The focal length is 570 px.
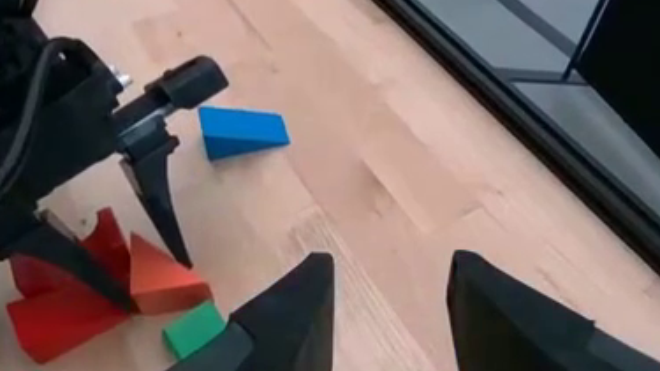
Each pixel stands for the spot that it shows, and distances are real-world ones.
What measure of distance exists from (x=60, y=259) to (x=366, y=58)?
28.8 cm

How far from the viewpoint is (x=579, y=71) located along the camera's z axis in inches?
66.95

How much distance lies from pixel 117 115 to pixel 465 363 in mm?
248

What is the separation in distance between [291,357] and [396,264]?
29.7cm

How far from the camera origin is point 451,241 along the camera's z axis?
14.45 inches

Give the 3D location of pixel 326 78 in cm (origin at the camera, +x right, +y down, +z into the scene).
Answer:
(-0.3, -8.7, 46.2)

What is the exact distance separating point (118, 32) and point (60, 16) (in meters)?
0.06

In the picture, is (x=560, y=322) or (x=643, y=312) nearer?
(x=560, y=322)

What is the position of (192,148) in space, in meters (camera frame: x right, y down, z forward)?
(-0.099, -0.027, 0.414)

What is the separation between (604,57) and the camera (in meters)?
1.58

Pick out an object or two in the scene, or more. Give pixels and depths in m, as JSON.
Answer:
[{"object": "blue wedge", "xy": [247, 130], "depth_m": 0.406}]

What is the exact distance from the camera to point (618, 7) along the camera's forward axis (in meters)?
1.49

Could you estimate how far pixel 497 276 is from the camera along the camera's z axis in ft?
0.30

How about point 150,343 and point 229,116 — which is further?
point 229,116

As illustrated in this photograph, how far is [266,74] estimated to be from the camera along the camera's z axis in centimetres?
46.5

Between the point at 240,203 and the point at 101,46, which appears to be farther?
the point at 101,46

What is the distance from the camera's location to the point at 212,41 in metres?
0.49

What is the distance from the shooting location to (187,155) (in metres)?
0.41
